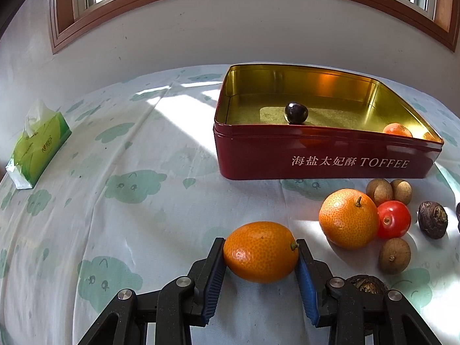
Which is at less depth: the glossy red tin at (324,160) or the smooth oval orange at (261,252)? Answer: the smooth oval orange
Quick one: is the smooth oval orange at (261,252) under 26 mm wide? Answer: nope
